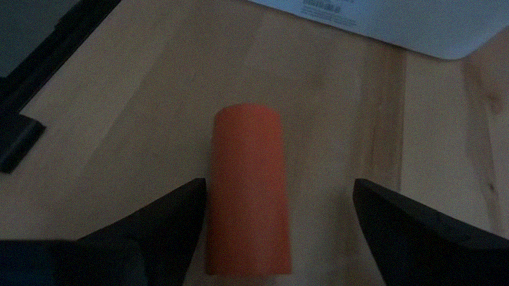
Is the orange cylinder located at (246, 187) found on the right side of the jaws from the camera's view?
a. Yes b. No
b
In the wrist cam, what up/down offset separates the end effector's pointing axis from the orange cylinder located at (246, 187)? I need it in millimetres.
up 14 mm
